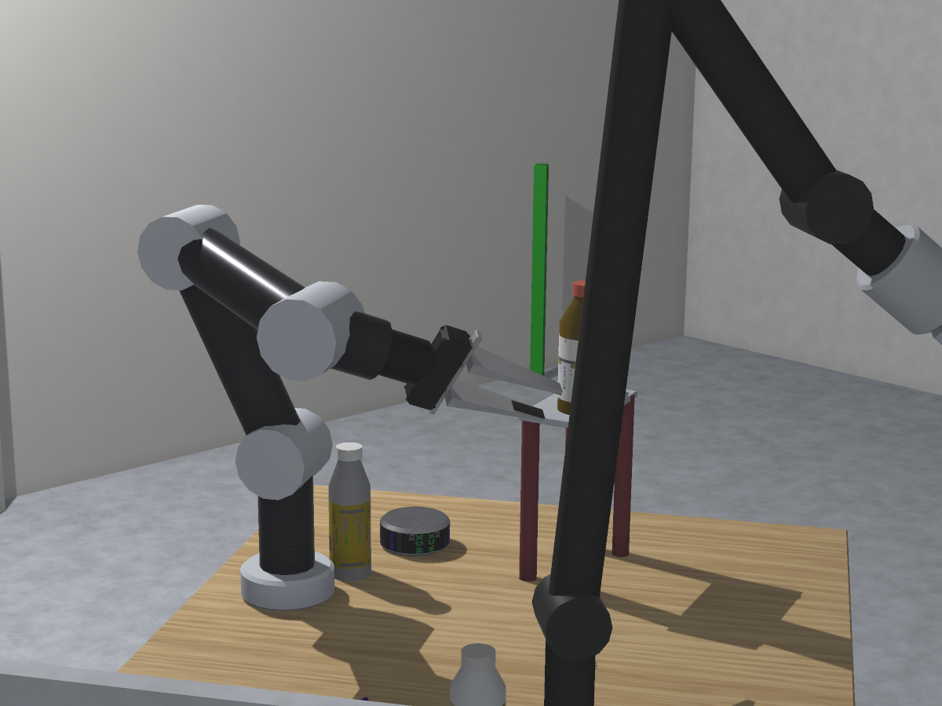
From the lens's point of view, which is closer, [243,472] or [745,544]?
[243,472]

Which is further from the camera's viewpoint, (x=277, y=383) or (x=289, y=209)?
(x=289, y=209)

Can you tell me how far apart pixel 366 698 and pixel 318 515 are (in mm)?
523

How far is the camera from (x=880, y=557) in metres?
3.524

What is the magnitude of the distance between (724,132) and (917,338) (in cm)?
99.0

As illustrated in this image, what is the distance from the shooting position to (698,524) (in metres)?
1.948

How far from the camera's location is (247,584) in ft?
5.535

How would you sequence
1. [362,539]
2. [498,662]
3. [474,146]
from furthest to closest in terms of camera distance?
1. [474,146]
2. [362,539]
3. [498,662]

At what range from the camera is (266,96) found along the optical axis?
414.9 centimetres

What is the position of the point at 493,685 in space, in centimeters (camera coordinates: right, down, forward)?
(1.9, 28.6, 132.6)

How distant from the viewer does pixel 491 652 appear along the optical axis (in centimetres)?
133.1

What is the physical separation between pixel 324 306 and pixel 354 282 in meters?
3.058

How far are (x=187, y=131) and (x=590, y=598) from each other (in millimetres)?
2942

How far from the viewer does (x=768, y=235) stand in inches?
205.96

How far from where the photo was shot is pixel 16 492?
12.671ft

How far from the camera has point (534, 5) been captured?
15.615 feet

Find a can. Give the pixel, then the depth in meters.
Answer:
(414, 531), 1.825 meters

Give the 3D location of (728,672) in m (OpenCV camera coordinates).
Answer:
(0.259, 0.321, 1.544)
